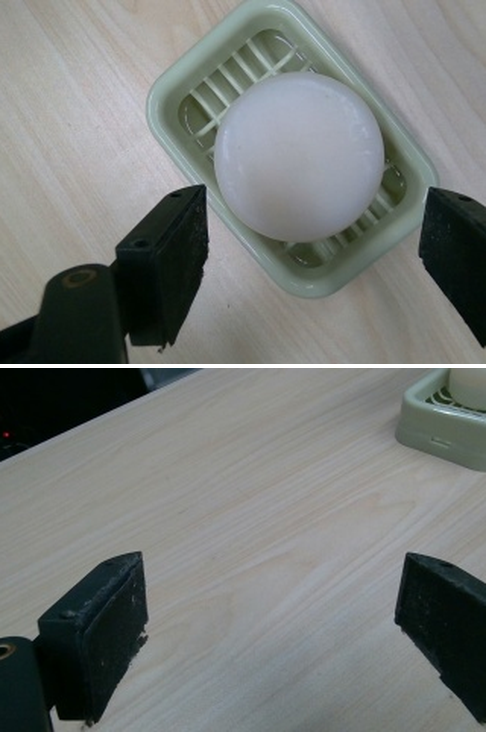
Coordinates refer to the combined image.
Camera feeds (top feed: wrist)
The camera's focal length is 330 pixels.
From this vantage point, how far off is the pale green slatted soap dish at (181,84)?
around 145mm
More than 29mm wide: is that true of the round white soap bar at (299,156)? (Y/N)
Y
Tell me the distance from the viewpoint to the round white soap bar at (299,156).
around 117mm
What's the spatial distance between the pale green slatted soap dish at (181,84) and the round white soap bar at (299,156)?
around 67mm
